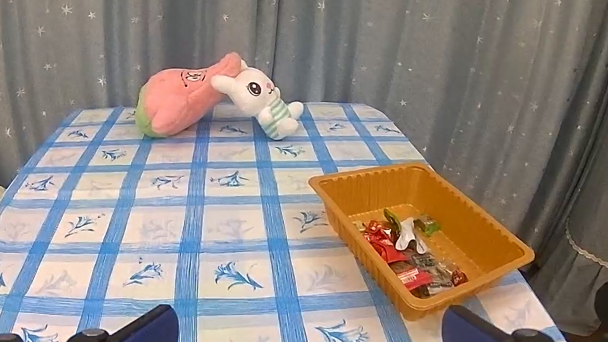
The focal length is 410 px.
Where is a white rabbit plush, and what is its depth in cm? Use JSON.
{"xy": [251, 89], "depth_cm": 75.2}
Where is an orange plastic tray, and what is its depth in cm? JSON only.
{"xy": [470, 240], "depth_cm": 56.2}
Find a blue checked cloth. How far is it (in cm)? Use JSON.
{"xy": [209, 221], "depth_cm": 58.6}
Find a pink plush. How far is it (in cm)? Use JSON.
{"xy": [176, 98], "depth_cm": 73.7}
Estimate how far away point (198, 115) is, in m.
0.799
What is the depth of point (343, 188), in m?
0.606
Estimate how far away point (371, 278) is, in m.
0.517
